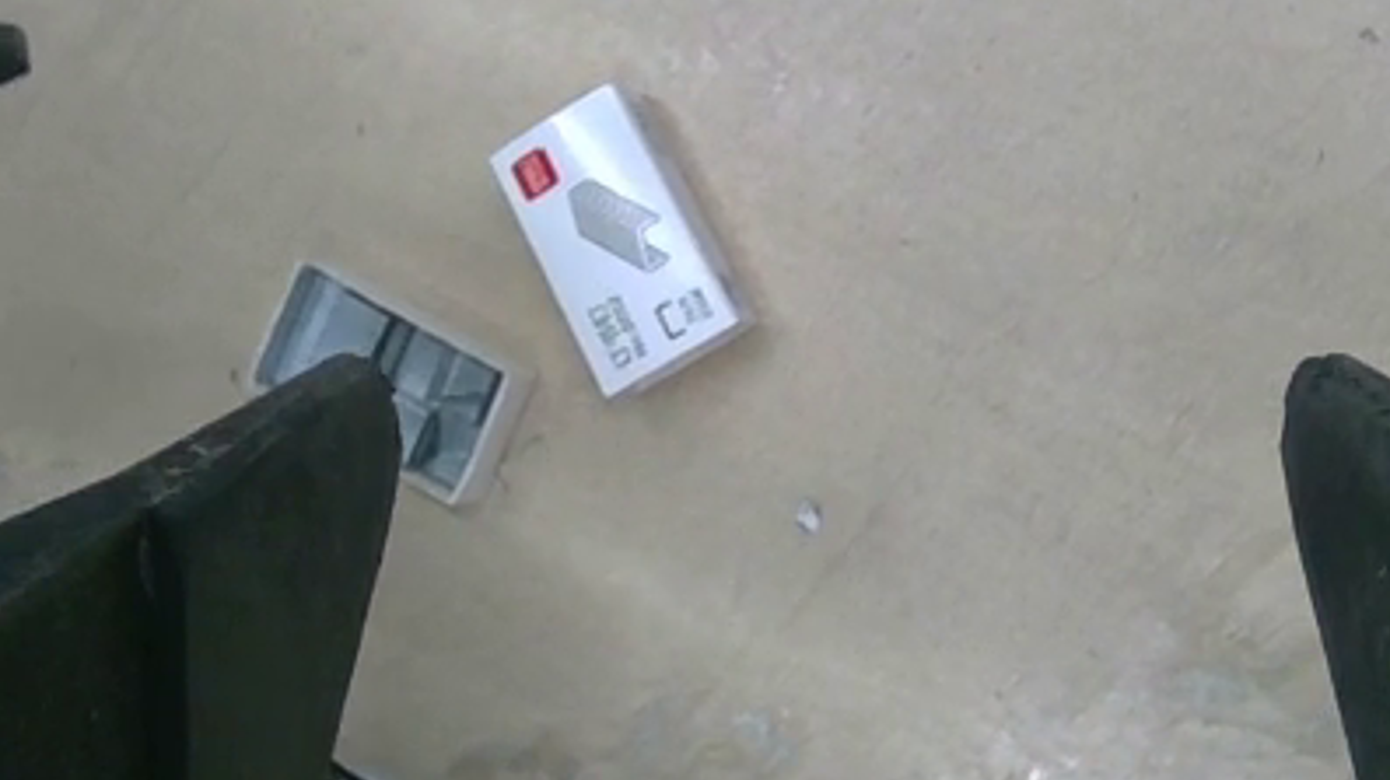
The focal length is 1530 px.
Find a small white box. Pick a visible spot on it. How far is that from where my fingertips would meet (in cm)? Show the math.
Where the fingertips would meet: pixel (837, 386), depth ≈ 15.0 cm
Small white box: pixel (624, 250), depth ≈ 29.4 cm
Forward = object depth − fingertip depth = 29.4 − 15.0 = 14.4 cm
Right of the fingertips ≈ -4.3 cm
Down from the fingertips ≈ -1.2 cm
Distance = √(forward² + right² + down²) = √(14.4² + (-4.3)² + (-1.2)²) = 15.1 cm
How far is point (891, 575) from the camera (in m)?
0.29
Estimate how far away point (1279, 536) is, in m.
0.28
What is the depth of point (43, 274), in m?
0.35
